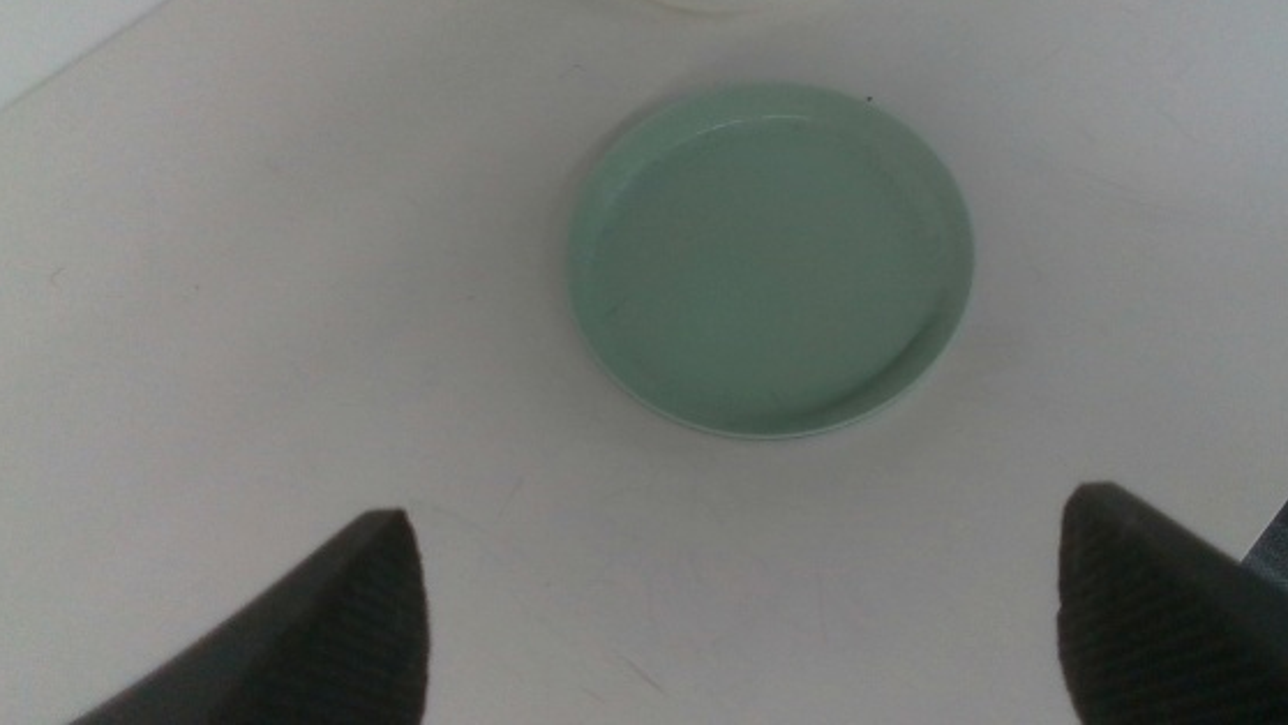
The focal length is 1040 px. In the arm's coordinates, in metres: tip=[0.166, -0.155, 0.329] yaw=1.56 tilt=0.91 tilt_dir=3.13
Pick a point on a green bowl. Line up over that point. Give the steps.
Green bowl: at (767, 259)
Going straight down, the gripper lands: below the image
Error right in the image ≈ 0.017 m
Error up in the image ≈ 0.247 m
Image right, in the arm's axes = (cos(yaw), sin(yaw)) = (cos(1.56), sin(1.56)) = (0.011, 1.000)
Image up, in the arm's axes = (-sin(yaw), cos(yaw)) = (-1.000, 0.011)
Move = error right × image right + error up × image up = 0.017 × (0.011, 1.000) + 0.247 × (-1.000, 0.011) = (-0.247, 0.020) m
Target = tip + move = (0.166, -0.155) + (-0.247, 0.020) = (-0.081, -0.135) m
Distance to move = √((-0.247)² + 0.020²) = 0.248 m
Lined up already (within 0.02 m)? 0.248 ≥ 0.02, so no
